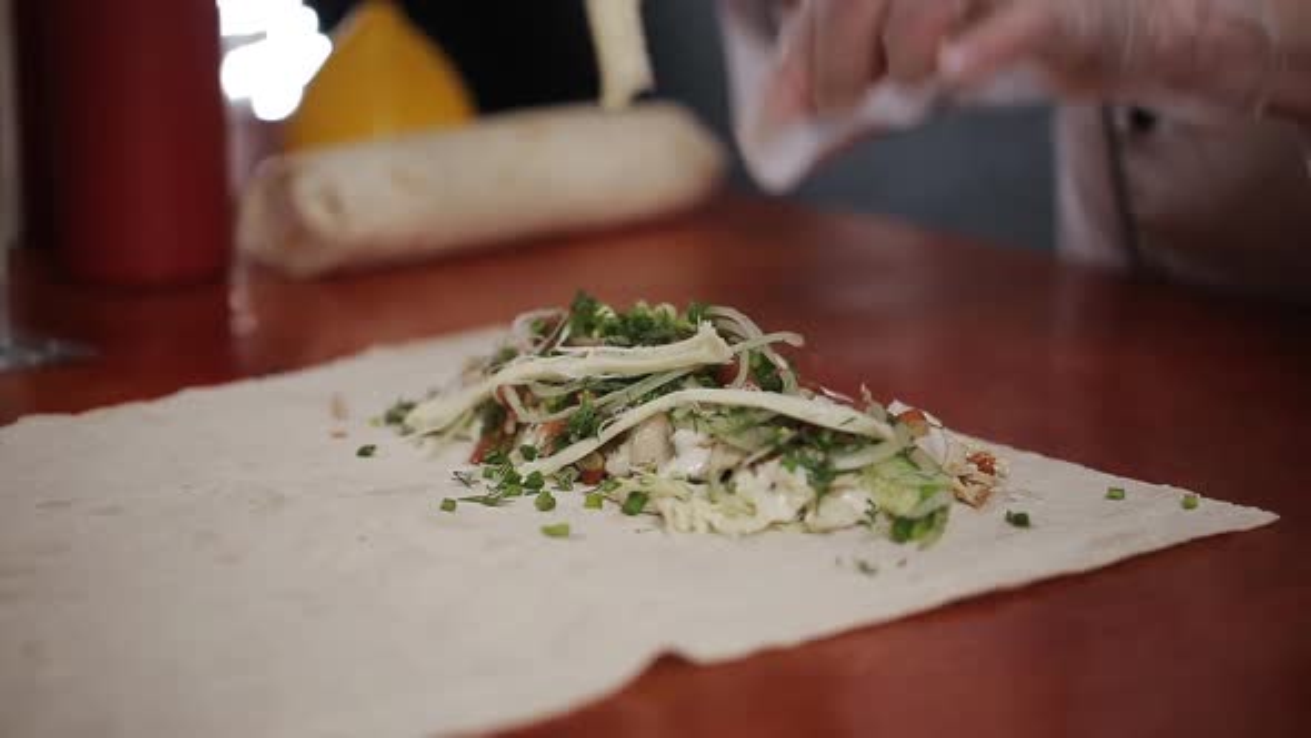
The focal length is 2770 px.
**Tell me if the rolled wrap is nearer to the camera than 20 in.**
Nope

**So is the surface at (129, 523) further from the camera than 20 in, would you say?**
Yep

**Give me the range from the camera to the surface at (123, 5). Measure in inches.**
45.4 in

**Quick one: depth of the surface at (1114, 167) (inches)?**
46.4 in

